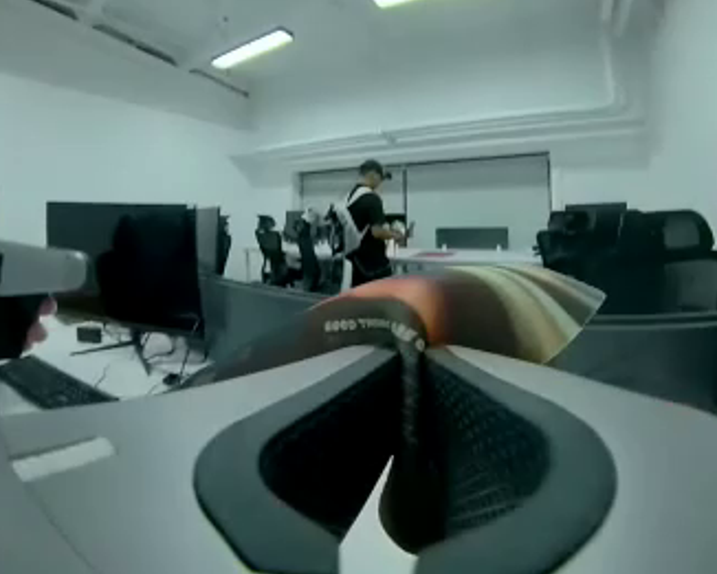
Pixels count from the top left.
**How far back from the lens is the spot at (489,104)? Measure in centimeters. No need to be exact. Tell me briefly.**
The spot at (489,104) is at a depth of 285cm.

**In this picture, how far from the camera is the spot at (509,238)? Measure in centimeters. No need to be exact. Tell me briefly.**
From the viewpoint of this photo, the spot at (509,238) is 341cm away.

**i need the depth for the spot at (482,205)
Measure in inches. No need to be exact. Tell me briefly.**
In this image, the depth of the spot at (482,205) is roughly 138in.

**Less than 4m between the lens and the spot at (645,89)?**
Yep

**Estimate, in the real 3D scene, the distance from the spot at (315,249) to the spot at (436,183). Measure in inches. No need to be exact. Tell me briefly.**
The straight-line distance between the spot at (315,249) and the spot at (436,183) is 64in.

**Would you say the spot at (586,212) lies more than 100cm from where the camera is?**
Yep

